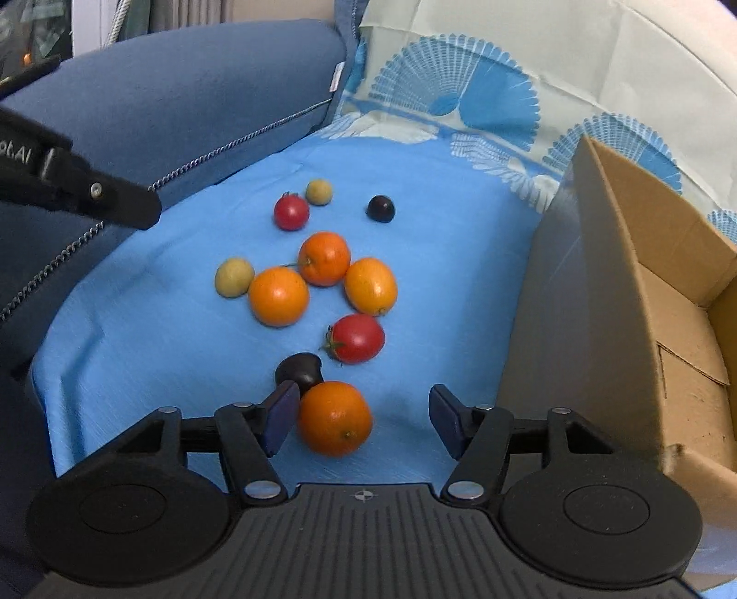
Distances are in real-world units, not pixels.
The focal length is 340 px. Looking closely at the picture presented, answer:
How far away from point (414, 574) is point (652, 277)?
1.406ft

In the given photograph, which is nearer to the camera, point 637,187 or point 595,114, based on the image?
point 637,187

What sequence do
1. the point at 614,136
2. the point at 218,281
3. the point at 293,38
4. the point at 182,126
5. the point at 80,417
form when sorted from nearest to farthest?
the point at 80,417, the point at 218,281, the point at 182,126, the point at 293,38, the point at 614,136

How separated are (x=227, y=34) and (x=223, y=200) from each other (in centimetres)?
20.6

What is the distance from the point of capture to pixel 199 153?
28.9cm

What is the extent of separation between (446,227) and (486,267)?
5.9 cm

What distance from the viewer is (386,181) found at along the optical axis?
0.37 meters

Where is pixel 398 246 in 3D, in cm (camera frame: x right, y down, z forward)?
(3.0, -5.5, 29.9)

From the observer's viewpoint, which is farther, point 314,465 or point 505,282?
point 505,282

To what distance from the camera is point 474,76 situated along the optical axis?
42.4 centimetres

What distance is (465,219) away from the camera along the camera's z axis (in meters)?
0.34

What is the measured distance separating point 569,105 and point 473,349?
1.439 ft

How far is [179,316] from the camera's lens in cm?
20.9

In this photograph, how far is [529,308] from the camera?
23.8 centimetres

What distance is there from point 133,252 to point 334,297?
6.49 inches

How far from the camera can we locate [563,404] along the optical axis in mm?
121

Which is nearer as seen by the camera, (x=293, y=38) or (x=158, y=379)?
(x=158, y=379)

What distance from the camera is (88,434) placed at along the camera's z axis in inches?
5.58

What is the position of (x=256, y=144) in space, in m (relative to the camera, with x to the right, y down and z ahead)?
(-0.129, -0.196, 0.362)

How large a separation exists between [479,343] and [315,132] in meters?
0.41

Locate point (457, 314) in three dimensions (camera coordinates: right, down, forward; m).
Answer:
(0.071, 0.003, 0.258)

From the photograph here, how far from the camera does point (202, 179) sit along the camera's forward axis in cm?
31.3

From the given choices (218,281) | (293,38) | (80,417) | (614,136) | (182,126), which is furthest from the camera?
(614,136)
